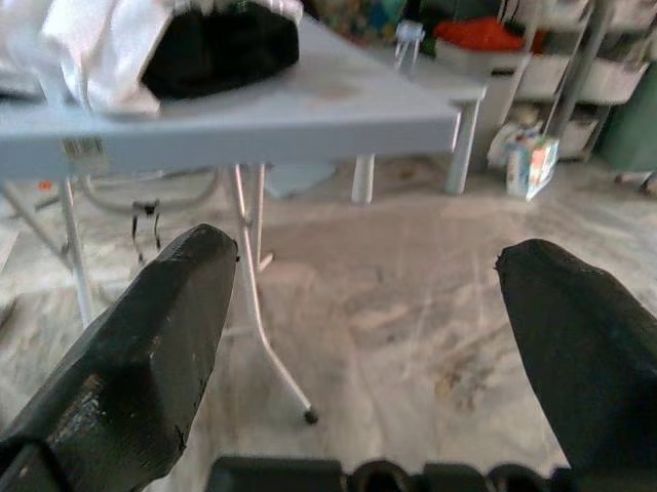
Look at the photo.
depth of the spot at pixel column 249, row 395
(a) 23.3 inches
(b) 37.1 inches

(b) 37.1 inches

How far away from the viewer does the spot at pixel column 372, row 339 sit?
(a) 42.8 inches
(b) 30.0 inches
(c) 61.1 inches

(a) 42.8 inches

The spot at pixel column 71, row 211 — depth?
(a) 88.2 inches
(b) 52.7 inches
(c) 18.9 inches
(d) 31.5 inches

(d) 31.5 inches

For this image, is the spot at pixel column 27, row 104 less than 8 inches away from the camera?
(a) Yes
(b) No

(b) No

Between the spot at pixel column 254, row 205 and the spot at pixel column 437, row 374, which is further from where the shot was taken?
(a) the spot at pixel column 254, row 205
(b) the spot at pixel column 437, row 374

(b) the spot at pixel column 437, row 374

